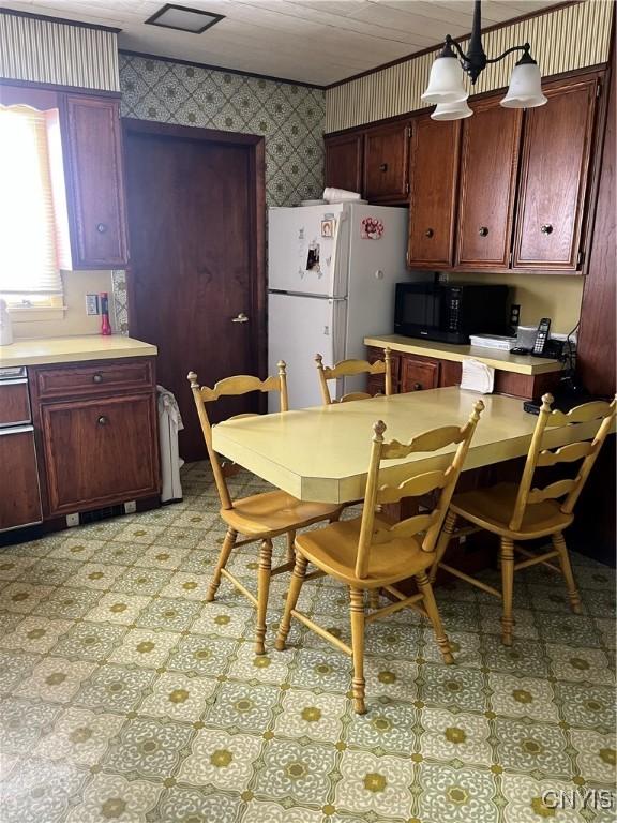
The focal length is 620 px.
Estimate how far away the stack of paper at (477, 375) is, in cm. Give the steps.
Endpoints: (476, 360), (476, 393)
Actual span ≈ 16.1 cm
Span in pixels = 393 - 360 = 33 px
Depth = focal length · actual span / span in pixels = 620 · 16.1 / 33 = 302.5 cm
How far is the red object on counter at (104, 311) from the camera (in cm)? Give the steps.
Endpoints: (104, 292), (106, 336)
Actual span ≈ 25.7 cm
Span in pixels = √((106 - 104)² + (336 - 292)²) = 44 px
Depth = focal length · actual span / span in pixels = 620 · 25.7 / 44 = 362.1 cm
